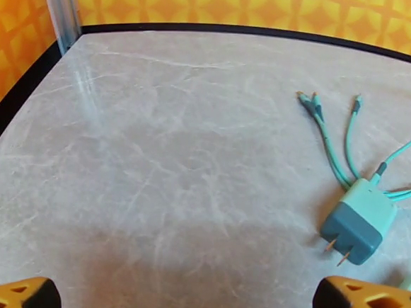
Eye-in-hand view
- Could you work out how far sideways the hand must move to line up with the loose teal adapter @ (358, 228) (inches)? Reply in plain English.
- Taken left-right from the claw, the loose teal adapter @ (358, 228) is located 4.2 inches to the right.
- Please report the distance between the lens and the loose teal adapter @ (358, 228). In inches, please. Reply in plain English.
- Seen from the camera, the loose teal adapter @ (358, 228) lies at a depth of 6.0 inches.
